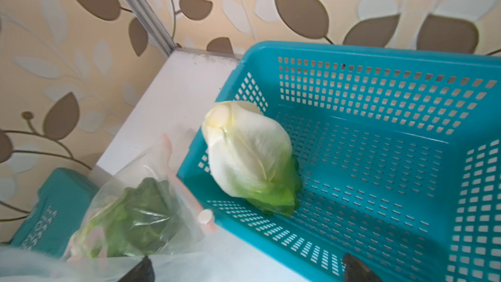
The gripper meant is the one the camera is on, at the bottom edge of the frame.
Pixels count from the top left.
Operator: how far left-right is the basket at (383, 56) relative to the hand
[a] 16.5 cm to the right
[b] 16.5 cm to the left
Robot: [a]
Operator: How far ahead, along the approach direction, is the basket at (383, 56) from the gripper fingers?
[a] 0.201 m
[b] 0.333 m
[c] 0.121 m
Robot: [a]
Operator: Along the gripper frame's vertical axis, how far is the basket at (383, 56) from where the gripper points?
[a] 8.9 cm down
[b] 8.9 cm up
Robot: [b]
